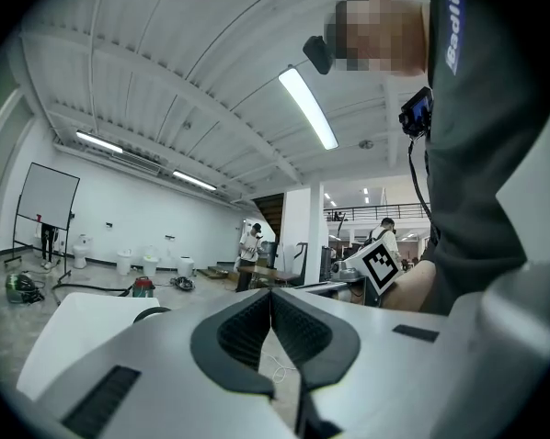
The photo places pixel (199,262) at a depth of 435 cm.
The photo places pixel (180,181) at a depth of 391 cm.
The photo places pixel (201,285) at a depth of 308 cm.
